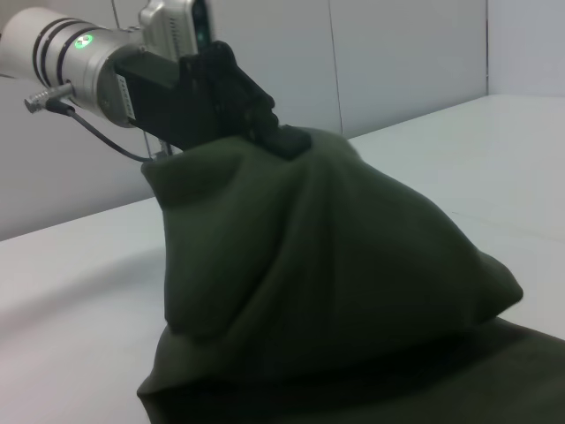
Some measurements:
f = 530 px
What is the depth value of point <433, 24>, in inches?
The camera is 44.6 in from point <433, 24>.
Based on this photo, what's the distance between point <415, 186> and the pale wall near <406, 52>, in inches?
I'd say 19.5 in.
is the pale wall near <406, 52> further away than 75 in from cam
No
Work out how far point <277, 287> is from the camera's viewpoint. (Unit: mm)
Somewhere near 321 mm.
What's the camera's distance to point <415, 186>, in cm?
Around 73.4 cm.
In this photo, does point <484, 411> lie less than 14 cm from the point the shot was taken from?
No
